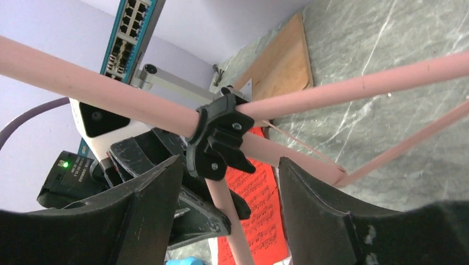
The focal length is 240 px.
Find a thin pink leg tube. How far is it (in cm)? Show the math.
Pixel: (432, 71)
Edges: (352, 78), (357, 99)
Size in the image = √((357 - 352)² + (99 - 78)²) = 22 px
True size ≈ 1.2 cm
Depth = focal length × true size / size in the image = 240 × 1.2 / 22 = 13.1 cm
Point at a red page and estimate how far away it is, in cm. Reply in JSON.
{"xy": [254, 186], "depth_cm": 46.4}
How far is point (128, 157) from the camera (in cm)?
19.9
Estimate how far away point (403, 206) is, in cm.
23.3
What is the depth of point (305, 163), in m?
0.202
